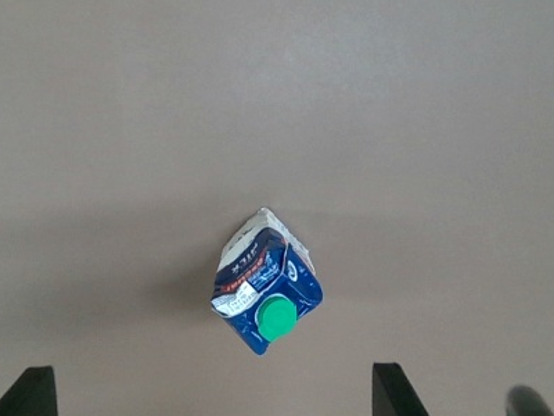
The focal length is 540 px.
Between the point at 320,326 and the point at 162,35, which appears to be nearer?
the point at 162,35

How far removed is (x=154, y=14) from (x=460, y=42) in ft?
1.14

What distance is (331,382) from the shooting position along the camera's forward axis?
66.7 centimetres

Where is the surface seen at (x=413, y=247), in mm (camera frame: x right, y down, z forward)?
(161, 46, 646)

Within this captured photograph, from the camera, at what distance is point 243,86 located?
603 mm

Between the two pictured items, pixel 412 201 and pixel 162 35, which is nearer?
pixel 162 35

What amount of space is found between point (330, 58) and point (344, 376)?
0.38 m

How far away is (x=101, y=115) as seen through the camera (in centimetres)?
59.7

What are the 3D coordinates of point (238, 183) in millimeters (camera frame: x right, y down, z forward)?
(-45, -29, 620)

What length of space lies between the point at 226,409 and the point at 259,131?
341 mm

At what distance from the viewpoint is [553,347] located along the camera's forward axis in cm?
67.8

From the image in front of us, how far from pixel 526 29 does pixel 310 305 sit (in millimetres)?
415

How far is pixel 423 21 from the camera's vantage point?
1.980ft

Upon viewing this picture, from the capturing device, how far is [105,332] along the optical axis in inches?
25.13

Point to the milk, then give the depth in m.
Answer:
[266,298], 0.433 m

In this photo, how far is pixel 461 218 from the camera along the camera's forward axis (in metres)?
0.64

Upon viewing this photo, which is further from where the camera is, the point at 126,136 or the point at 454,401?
the point at 454,401

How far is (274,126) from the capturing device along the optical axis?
2.009ft
